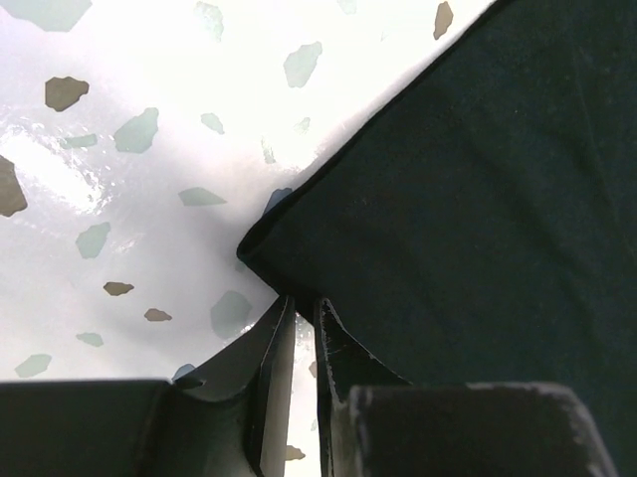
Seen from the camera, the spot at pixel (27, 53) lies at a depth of 0.106m.
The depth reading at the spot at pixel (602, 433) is 0.237m.
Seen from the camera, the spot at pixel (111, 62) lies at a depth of 0.113m.
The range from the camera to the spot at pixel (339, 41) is 0.129m.
